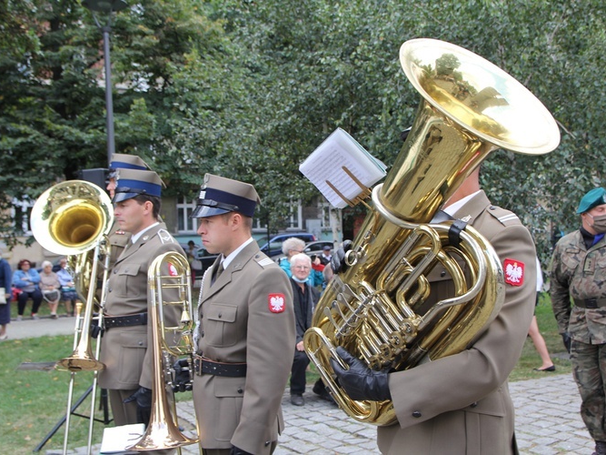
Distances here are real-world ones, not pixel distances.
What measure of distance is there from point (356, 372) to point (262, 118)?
428 inches

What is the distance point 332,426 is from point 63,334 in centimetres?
872

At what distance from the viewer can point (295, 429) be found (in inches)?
242

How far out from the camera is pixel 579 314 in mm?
5164

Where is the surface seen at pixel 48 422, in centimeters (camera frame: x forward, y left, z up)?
(662, 262, -201)

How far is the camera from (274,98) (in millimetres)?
12277

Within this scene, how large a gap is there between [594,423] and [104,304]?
3829 mm

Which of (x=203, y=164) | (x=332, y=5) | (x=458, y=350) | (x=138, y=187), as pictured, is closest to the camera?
(x=458, y=350)

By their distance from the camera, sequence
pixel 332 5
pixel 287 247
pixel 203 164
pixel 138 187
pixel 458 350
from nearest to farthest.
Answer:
pixel 458 350, pixel 138 187, pixel 287 247, pixel 332 5, pixel 203 164

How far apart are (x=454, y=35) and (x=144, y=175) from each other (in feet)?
19.5

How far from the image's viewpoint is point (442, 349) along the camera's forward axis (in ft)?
6.93

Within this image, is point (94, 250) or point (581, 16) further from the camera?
point (581, 16)

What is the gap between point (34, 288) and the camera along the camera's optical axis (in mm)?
16328

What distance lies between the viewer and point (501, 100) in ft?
6.99

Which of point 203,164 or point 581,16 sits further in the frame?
point 203,164

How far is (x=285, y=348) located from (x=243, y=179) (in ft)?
39.0

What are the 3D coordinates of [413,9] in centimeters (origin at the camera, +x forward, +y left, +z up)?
(935, -163, 320)

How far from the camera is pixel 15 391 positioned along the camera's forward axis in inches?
320

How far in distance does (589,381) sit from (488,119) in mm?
3699

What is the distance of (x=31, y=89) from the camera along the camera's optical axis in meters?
17.8

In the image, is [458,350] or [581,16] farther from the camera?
[581,16]

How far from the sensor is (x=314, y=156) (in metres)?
2.35

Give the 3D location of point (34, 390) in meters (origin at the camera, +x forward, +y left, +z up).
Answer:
(8.15, 3.41, -2.07)
